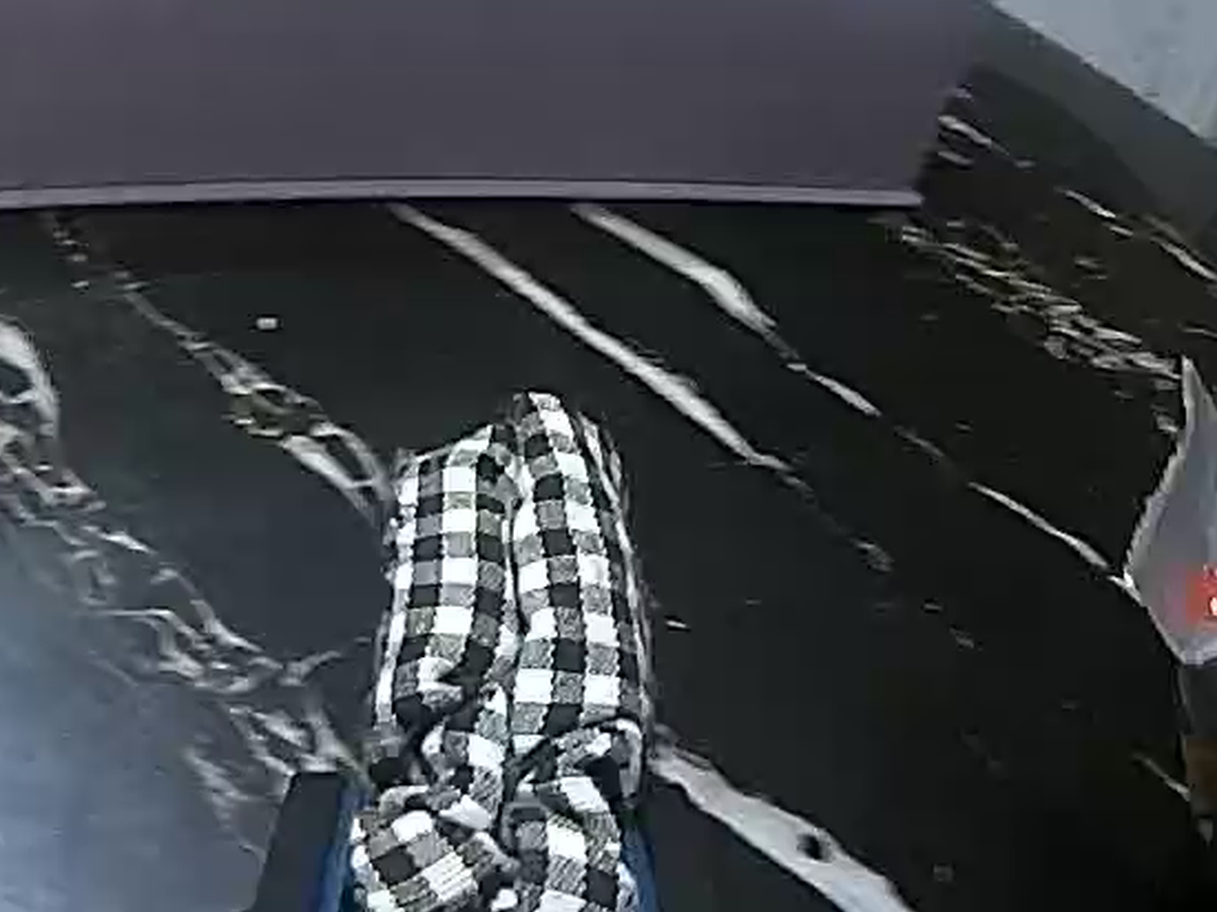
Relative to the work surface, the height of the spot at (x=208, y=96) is 1 inch.
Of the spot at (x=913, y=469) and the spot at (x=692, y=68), the spot at (x=692, y=68) is higher.
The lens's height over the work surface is 6 inches.
